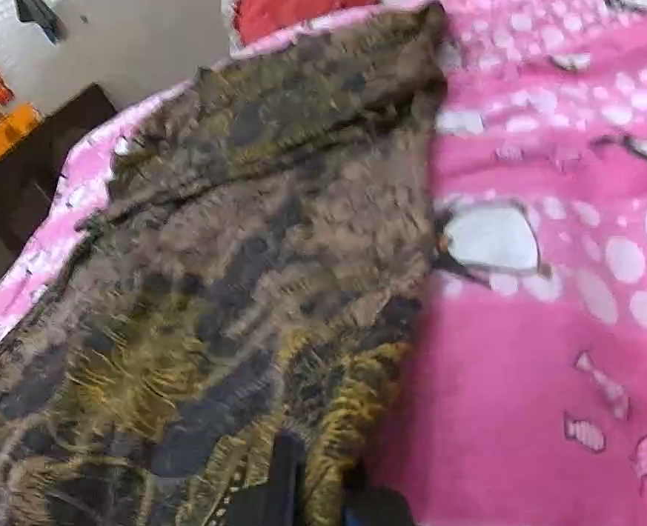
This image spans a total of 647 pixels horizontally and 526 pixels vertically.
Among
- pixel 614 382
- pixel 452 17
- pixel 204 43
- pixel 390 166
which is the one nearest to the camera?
pixel 614 382

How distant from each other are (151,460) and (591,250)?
18.5 centimetres

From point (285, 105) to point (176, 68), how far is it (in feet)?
4.79

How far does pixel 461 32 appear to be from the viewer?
1.171 feet

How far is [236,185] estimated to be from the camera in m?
0.36

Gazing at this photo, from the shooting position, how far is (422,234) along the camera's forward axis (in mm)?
174

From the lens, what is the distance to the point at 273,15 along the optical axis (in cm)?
93.4

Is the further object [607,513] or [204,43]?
[204,43]

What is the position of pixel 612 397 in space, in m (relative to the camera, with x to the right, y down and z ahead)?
(0.078, 0.033, 0.100)

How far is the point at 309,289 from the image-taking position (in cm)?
18.3

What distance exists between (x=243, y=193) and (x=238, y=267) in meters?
0.11

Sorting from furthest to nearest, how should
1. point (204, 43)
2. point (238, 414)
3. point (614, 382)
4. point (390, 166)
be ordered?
point (204, 43) > point (390, 166) > point (238, 414) > point (614, 382)

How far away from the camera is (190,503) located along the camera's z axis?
5.09 inches

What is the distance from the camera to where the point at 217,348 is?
19.4cm

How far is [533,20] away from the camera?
0.30 metres

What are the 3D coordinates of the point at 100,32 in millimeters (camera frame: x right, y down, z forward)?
(-886, -983, 1549)

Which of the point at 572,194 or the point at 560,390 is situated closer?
the point at 560,390

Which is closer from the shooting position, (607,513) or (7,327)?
(607,513)

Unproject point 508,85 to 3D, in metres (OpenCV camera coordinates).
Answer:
(0.125, -0.125, 0.278)

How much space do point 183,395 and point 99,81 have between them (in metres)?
2.00

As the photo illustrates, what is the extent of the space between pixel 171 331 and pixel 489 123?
219mm

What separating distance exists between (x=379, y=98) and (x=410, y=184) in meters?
0.14

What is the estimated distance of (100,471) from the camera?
164 mm
